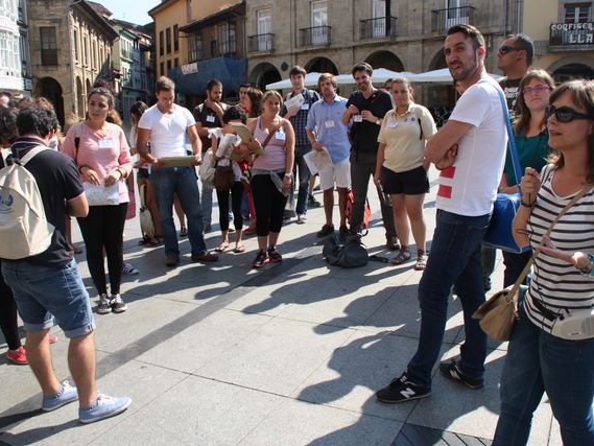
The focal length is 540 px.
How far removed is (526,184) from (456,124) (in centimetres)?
68

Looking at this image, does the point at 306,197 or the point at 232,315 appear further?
the point at 306,197

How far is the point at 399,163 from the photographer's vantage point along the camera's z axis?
204 inches

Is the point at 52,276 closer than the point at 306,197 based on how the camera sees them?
Yes

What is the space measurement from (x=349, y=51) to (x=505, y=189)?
25.4m

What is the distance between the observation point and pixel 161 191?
5.70 metres

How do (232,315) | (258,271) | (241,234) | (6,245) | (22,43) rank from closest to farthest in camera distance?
(6,245), (232,315), (258,271), (241,234), (22,43)

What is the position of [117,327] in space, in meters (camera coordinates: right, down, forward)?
(-1.41, 0.82, 4.26)

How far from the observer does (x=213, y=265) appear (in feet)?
19.1

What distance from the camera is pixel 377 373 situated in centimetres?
334

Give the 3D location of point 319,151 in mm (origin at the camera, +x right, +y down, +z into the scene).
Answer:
(288, -887, 6746)

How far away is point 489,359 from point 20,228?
283cm

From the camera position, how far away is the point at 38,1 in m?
37.5

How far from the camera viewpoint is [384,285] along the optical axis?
494 centimetres

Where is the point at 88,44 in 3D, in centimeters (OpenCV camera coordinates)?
(-1725, -1475, 4498)

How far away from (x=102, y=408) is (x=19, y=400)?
64 cm

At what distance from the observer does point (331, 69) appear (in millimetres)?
30017

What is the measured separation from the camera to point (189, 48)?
134ft

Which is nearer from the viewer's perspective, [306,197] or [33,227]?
[33,227]

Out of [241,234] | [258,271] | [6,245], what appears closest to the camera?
[6,245]

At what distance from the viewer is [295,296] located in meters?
4.80

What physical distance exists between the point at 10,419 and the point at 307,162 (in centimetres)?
470

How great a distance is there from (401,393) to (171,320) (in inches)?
82.7
